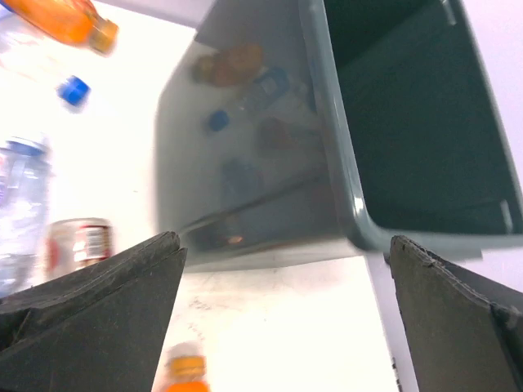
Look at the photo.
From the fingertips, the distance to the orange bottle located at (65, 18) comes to 0.432 meters.
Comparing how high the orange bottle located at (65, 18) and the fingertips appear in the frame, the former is higher.
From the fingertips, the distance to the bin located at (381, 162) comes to 0.359 meters.
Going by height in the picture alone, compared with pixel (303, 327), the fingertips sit higher.
